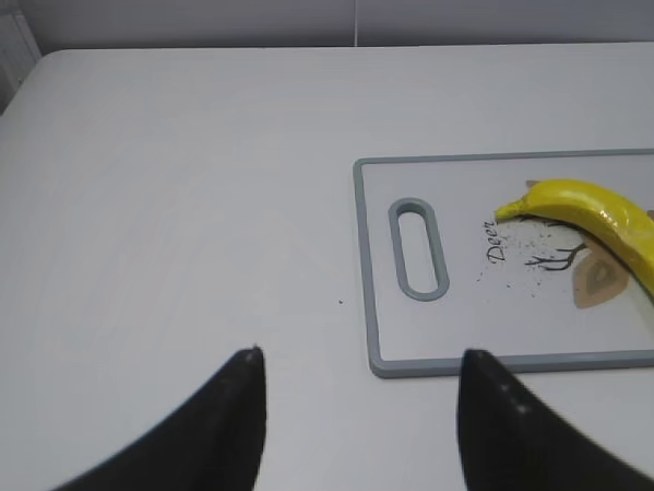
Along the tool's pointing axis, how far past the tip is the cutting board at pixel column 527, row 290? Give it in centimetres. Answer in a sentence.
The forward distance from the fingertips along the approach axis to the cutting board at pixel column 527, row 290 is 28.5 centimetres.
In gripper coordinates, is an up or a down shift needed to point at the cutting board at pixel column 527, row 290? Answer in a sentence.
To aim directly at the cutting board at pixel column 527, row 290, the end effector must shift, in its own frame, down.
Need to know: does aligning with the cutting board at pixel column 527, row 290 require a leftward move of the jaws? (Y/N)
N.
